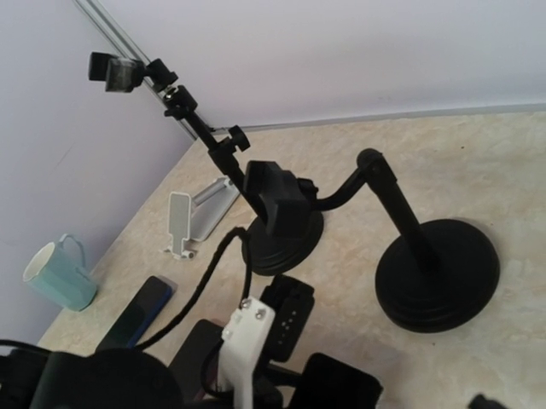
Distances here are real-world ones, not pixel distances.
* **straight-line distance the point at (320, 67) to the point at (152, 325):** 0.439 metres
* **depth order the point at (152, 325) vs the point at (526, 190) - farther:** The point at (152, 325)
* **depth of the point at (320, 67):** 0.624 metres
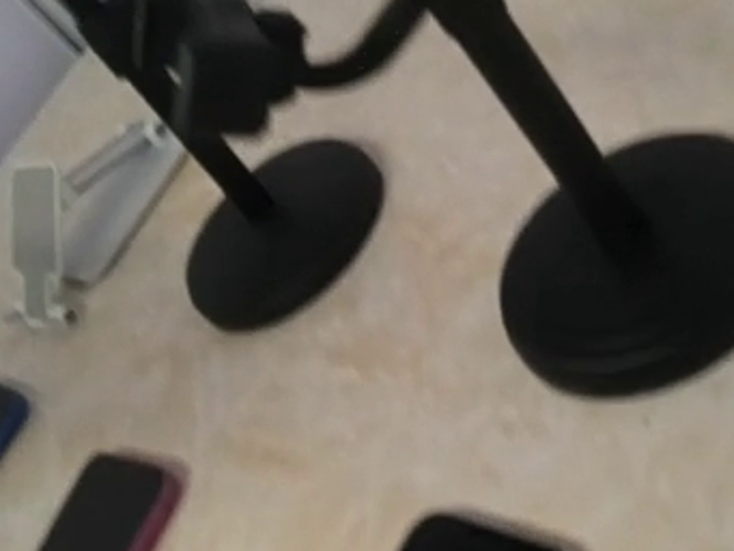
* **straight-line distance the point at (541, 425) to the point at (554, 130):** 0.103 metres
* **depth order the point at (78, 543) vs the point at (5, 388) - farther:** The point at (5, 388)
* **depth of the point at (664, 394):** 0.349 metres
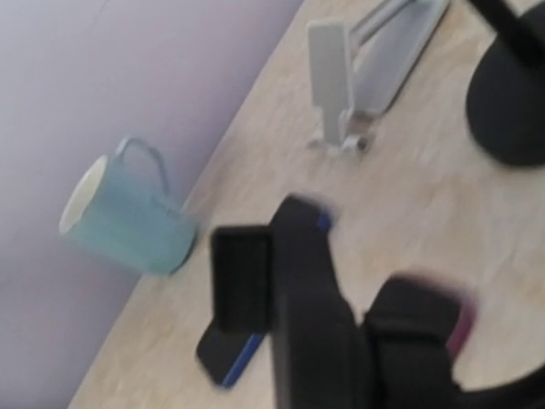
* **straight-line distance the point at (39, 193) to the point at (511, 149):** 0.525 metres
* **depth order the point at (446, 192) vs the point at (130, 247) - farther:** The point at (130, 247)
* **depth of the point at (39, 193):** 0.727 metres
